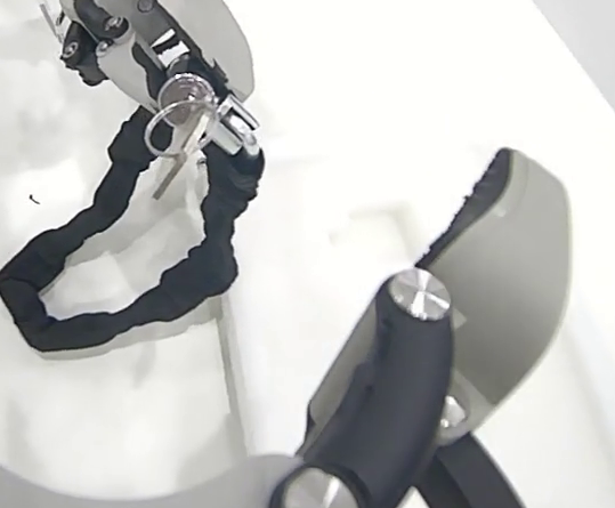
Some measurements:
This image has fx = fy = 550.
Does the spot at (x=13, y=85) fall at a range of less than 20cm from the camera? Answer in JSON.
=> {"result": false}
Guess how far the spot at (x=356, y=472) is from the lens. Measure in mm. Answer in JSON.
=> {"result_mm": 72}
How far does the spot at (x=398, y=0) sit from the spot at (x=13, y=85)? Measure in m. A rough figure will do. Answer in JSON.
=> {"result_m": 0.34}
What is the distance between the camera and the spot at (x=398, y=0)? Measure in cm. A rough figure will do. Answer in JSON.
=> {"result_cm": 49}
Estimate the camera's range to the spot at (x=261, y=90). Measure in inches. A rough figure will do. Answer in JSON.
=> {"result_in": 17}
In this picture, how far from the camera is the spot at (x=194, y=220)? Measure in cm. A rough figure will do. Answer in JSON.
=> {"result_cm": 38}
